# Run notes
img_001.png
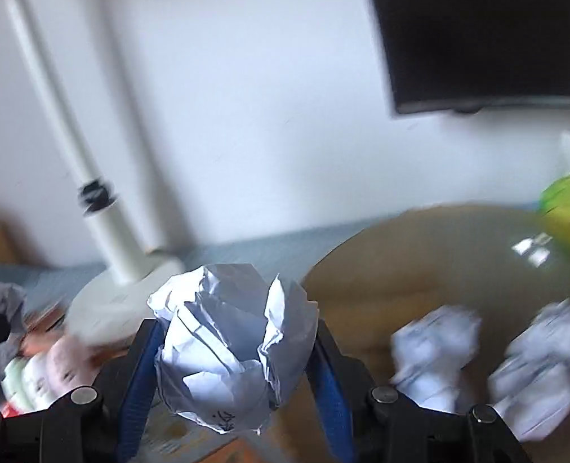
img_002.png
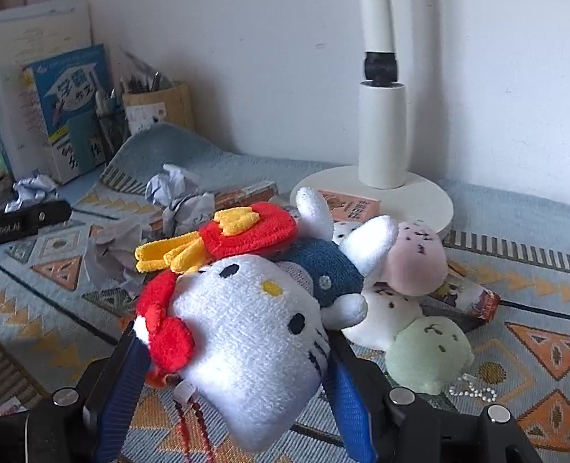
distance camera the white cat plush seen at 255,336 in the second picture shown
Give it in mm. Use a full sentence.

Looking through the camera, the white cat plush seen at 255,336 in the second picture shown is about 86 mm away.

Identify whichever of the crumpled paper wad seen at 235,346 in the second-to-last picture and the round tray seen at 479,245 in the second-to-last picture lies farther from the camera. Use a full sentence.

Of the pair the crumpled paper wad seen at 235,346 in the second-to-last picture and the round tray seen at 479,245 in the second-to-last picture, the one farther out is the round tray.

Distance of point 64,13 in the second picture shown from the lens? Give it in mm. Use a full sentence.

The distance between the lens and point 64,13 in the second picture shown is 411 mm.

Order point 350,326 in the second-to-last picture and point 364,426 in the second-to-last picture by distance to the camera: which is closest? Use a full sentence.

Of point 350,326 in the second-to-last picture and point 364,426 in the second-to-last picture, the camera is closer to point 364,426 in the second-to-last picture.

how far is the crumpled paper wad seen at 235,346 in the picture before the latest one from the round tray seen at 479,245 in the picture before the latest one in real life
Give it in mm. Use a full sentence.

The round tray seen at 479,245 in the picture before the latest one and the crumpled paper wad seen at 235,346 in the picture before the latest one sit about 279 mm from each other.

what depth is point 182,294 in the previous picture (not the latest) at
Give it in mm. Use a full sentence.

Relative to the camera, point 182,294 in the previous picture (not the latest) sits at a depth of 104 mm.

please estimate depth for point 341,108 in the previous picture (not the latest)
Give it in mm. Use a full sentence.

The camera's distance to point 341,108 in the previous picture (not the latest) comes out to 367 mm.

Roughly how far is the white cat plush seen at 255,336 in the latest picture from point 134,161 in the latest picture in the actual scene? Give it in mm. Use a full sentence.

A straight line from the white cat plush seen at 255,336 in the latest picture to point 134,161 in the latest picture would be 422 mm long.

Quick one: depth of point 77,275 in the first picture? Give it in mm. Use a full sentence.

The camera's distance to point 77,275 in the first picture comes out to 470 mm.

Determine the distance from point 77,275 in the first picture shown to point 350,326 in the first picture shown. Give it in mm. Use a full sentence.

The straight-line distance between point 77,275 in the first picture shown and point 350,326 in the first picture shown is 428 mm.

